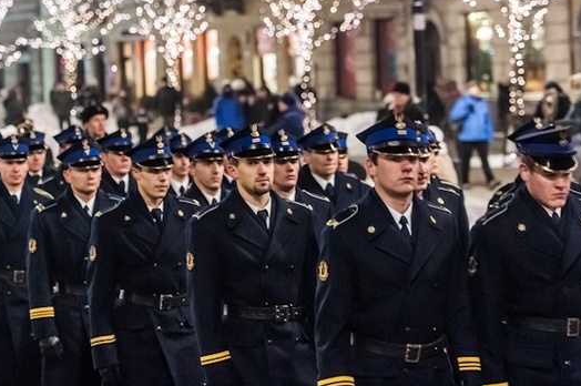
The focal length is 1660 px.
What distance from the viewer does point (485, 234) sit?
7619mm

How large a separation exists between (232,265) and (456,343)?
161cm

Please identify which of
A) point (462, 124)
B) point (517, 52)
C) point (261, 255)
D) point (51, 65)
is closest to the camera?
point (261, 255)

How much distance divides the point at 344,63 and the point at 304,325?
37.1m

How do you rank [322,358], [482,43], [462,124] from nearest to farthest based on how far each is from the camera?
[322,358] < [462,124] < [482,43]

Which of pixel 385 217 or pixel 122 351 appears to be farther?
pixel 122 351

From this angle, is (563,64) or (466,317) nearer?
(466,317)

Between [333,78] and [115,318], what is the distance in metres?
36.1

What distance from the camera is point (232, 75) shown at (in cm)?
4969

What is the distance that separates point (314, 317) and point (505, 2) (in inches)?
1087

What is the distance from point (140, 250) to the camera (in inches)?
383

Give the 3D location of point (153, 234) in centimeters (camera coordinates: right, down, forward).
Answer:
(-81, 24, 976)

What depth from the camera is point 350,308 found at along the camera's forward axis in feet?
23.9

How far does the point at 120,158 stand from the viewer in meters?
12.3

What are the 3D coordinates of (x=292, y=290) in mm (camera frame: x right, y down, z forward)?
(8, 498, 8531)

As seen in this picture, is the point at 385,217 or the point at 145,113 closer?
the point at 385,217

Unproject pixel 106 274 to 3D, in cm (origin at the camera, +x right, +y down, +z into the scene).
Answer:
(-108, 48, 974)

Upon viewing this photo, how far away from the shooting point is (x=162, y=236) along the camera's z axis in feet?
32.0

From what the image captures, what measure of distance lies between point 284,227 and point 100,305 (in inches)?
61.9

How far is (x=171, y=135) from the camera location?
13.0m

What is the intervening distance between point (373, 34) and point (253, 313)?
35260 mm

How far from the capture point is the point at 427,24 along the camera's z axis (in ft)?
135

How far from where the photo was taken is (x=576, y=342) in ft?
24.6
